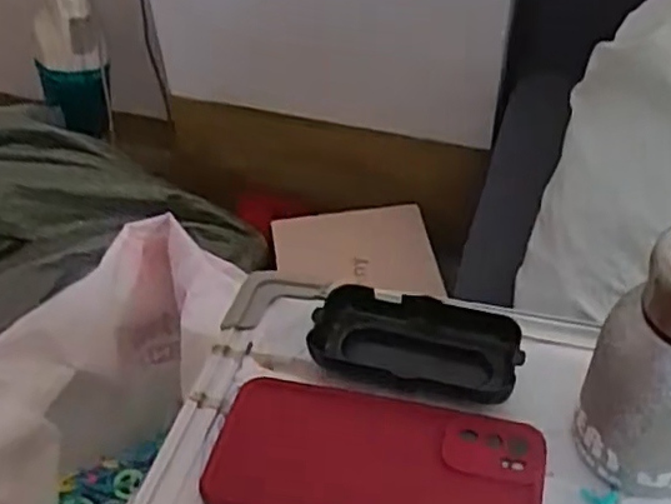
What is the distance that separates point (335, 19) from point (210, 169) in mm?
419

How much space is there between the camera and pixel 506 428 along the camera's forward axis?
0.368 meters

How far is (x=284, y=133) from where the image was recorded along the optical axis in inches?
45.89

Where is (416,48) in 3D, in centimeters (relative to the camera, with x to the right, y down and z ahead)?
(11.0, -25.9, 101.6)

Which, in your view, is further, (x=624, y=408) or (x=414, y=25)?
(x=414, y=25)

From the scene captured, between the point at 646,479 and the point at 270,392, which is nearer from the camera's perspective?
the point at 646,479

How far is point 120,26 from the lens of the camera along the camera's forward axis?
1255 mm

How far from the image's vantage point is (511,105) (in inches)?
40.35

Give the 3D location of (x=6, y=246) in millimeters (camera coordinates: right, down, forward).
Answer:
(-442, -1, 1102)

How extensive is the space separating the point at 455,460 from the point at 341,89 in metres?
0.886

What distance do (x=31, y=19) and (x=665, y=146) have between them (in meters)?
1.008

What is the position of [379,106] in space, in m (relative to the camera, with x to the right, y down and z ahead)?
(0.070, -0.210, 1.158)

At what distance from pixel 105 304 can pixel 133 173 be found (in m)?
0.534

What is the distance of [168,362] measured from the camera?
837 mm

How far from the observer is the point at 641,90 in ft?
2.090

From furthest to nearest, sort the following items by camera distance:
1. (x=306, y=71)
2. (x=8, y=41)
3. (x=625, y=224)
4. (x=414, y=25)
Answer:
(x=8, y=41) > (x=306, y=71) > (x=414, y=25) > (x=625, y=224)

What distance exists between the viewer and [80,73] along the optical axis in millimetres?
1271

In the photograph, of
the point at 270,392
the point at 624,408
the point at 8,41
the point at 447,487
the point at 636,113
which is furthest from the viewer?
the point at 8,41

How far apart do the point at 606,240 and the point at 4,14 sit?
1.033 metres

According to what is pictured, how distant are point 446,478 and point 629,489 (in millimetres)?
90

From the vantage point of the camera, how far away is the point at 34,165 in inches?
45.86

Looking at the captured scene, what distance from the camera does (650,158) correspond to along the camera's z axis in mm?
602

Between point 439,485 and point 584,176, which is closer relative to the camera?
point 439,485
